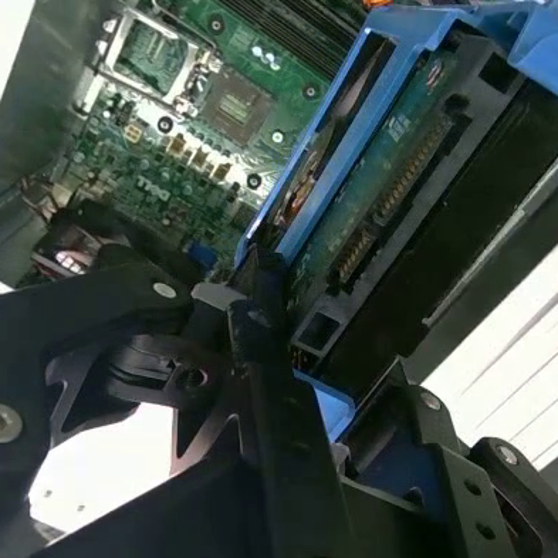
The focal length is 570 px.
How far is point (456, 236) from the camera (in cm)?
11.3
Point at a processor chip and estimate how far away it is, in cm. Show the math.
Pixel: (237, 107)
Edge pixels: (211, 89), (261, 124)
Size in the image = √((261 - 211)² + (124 - 89)²) = 61 px
Physical size ≈ 4.1 cm
Distance from the camera = focal length × physical size / size in the image = 570 × 4.1 / 61 = 38.3 cm
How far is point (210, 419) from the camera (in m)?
0.102
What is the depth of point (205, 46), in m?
0.371
